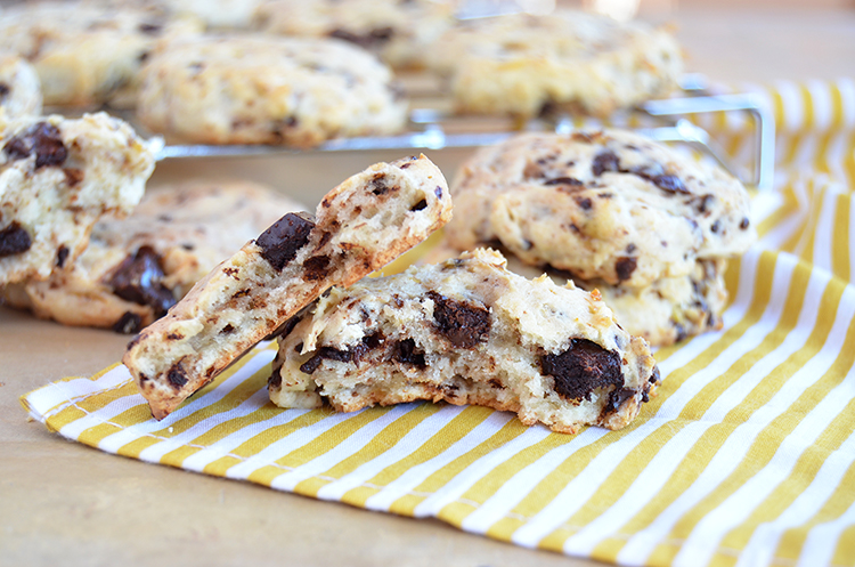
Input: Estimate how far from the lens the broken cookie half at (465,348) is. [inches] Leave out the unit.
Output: 9.1
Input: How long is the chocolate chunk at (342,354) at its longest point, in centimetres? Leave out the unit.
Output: 1.6
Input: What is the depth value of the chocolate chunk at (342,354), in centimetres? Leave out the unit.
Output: 22.7
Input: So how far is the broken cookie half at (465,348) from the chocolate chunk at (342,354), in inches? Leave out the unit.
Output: 0.9
